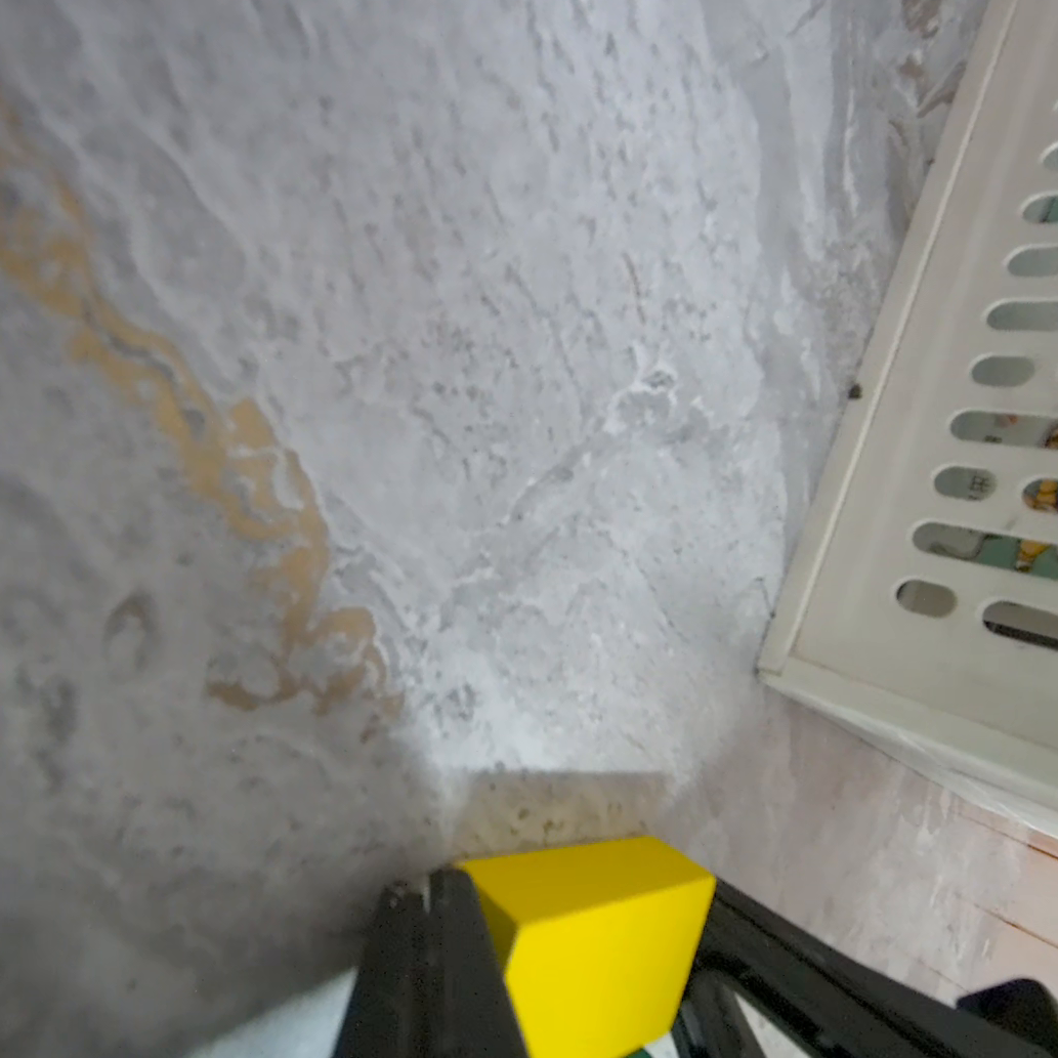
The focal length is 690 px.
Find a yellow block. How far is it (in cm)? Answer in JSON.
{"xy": [591, 911], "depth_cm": 10.4}
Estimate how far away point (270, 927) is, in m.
0.08
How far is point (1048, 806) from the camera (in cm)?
13.5
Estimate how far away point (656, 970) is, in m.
0.12
